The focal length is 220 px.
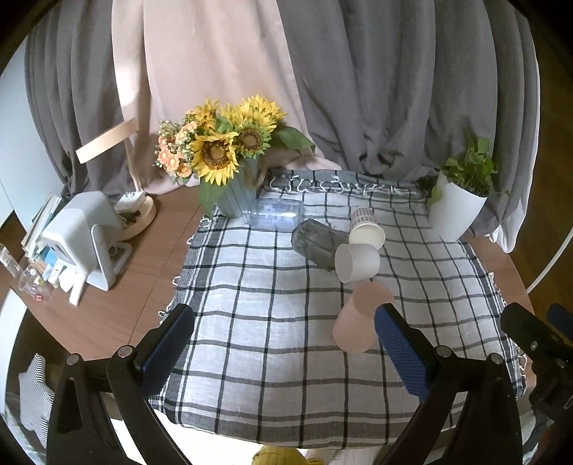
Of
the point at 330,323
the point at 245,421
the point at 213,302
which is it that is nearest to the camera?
the point at 245,421

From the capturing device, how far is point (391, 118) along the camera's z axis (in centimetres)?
44.0

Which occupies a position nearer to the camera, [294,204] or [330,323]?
[330,323]

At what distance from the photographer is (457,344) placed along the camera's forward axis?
0.897ft

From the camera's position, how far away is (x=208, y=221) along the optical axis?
20.57 inches

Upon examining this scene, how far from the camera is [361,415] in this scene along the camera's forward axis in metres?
0.225

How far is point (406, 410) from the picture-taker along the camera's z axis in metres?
0.216

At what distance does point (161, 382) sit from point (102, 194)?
451 millimetres

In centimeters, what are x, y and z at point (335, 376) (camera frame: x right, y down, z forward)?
(7.5, 19.5, 27.3)

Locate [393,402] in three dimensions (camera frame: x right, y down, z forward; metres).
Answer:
(0.159, 0.233, 0.230)

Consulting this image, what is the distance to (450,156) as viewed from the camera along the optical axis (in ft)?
1.532

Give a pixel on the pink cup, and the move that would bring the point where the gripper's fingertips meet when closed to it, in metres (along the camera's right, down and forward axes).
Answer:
(359, 320), offset (0.089, 0.058, 0.109)

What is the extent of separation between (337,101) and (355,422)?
0.618 meters

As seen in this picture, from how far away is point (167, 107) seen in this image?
0.432 m

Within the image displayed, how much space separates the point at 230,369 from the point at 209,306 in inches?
4.74

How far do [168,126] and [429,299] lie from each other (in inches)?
23.11

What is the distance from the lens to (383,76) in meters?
0.364

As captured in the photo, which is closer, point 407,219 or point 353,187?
point 407,219
